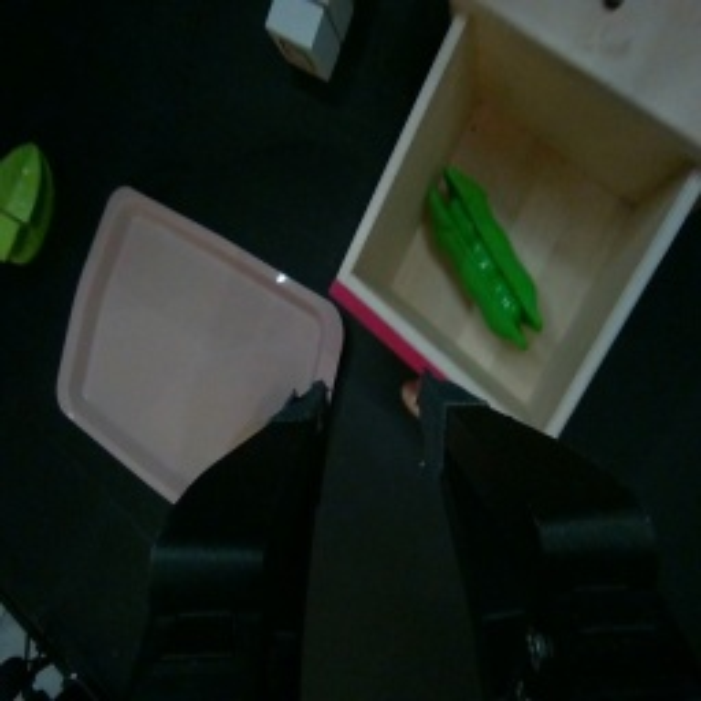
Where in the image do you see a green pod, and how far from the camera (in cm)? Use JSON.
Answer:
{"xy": [488, 253], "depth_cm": 25.8}

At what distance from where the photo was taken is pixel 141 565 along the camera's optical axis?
0.35 m

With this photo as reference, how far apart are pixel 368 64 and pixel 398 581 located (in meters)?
0.28

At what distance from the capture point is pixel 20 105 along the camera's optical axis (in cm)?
44.1

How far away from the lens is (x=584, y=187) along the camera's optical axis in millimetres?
263

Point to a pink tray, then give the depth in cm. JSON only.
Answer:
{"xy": [179, 346], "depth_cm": 35.2}

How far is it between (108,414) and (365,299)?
0.905 ft

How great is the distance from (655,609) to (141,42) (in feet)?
1.55

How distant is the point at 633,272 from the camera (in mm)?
192

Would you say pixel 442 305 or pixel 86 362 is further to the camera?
pixel 86 362

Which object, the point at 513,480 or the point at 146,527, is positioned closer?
the point at 513,480

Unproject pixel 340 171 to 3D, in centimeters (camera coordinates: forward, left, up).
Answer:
(31.7, 0.9, 9.8)

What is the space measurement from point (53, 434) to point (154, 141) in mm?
222

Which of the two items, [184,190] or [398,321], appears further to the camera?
[184,190]

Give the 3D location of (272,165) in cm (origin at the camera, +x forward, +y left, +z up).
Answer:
(33.7, 6.3, 10.7)

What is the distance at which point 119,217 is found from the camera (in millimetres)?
377

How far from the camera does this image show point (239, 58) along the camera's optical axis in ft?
1.16

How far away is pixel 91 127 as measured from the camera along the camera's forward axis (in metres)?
0.41

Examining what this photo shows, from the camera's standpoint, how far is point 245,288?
1.100ft

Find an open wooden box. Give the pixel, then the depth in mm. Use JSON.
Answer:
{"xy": [620, 165], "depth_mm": 228}
